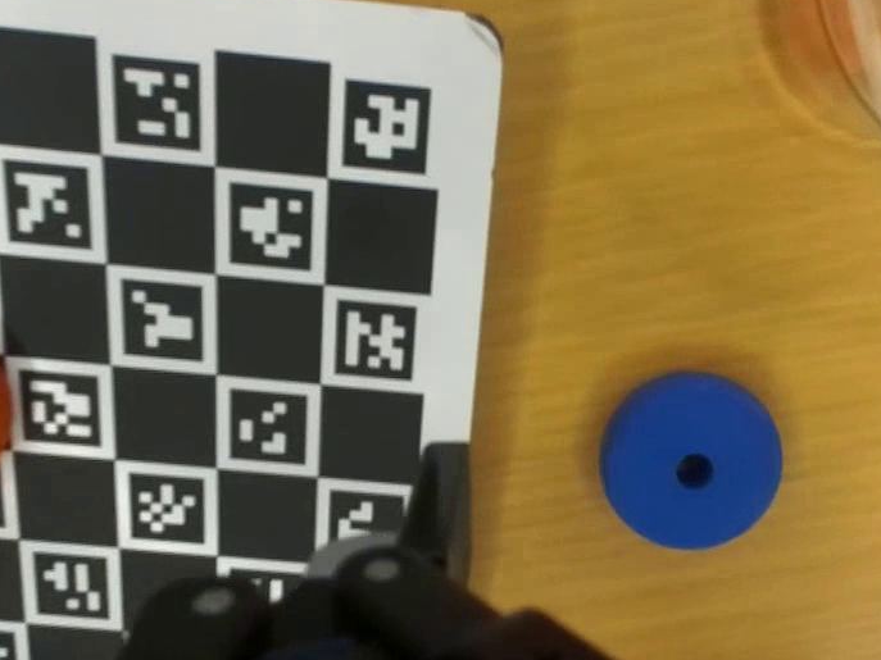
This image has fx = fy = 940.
### in the frame, does the checkered board at column 263, row 331 sit left or right of the blue disc at column 693, row 459?
left

### The blue disc at column 693, row 459 stays where it is. Does the checkered board at column 263, row 331 need to move up or down in the image to get there?
down

### Is the blue disc at column 693, row 459 narrow enough to fit between fingers with a 50mm opening? Yes or no?
yes

